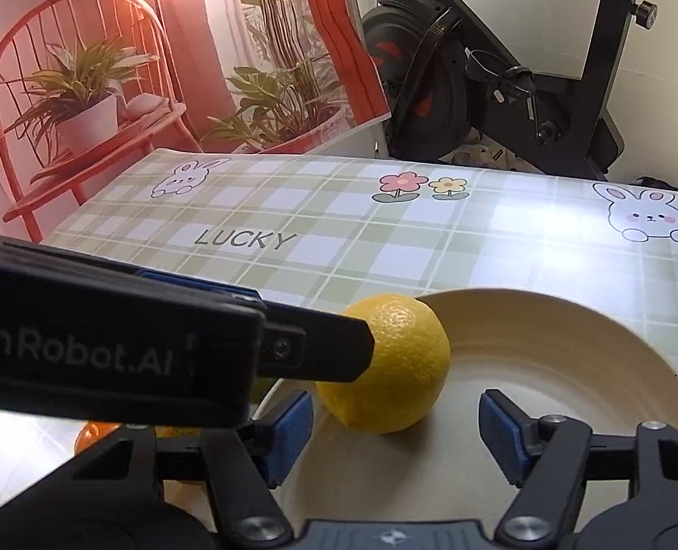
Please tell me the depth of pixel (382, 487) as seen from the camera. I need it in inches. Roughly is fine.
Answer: 7 in
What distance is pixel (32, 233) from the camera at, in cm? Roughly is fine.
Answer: 76 cm
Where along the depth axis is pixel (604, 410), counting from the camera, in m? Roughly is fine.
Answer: 0.17 m
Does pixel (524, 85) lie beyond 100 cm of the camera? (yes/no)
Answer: no
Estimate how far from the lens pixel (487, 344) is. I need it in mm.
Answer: 207 mm
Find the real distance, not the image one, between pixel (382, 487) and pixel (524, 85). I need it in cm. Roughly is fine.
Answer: 75 cm
